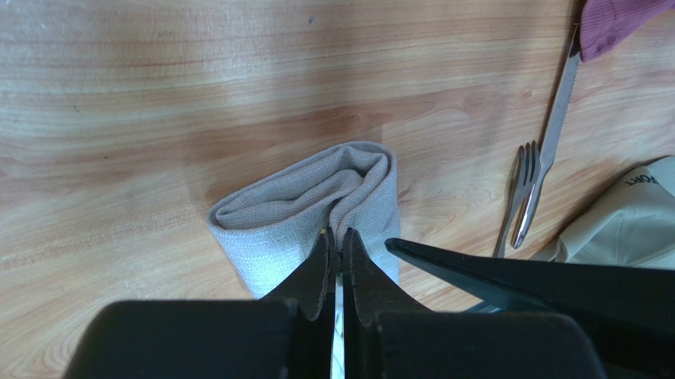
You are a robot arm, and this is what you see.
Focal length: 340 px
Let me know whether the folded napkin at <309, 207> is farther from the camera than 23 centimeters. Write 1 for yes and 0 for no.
0

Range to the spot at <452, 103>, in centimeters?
19.8 centimeters

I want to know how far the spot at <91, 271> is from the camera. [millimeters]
149 millimeters

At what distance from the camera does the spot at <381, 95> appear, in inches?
6.7 inches

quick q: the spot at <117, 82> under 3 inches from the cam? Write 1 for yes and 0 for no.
0

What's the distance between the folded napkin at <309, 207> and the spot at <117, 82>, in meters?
0.085 meters

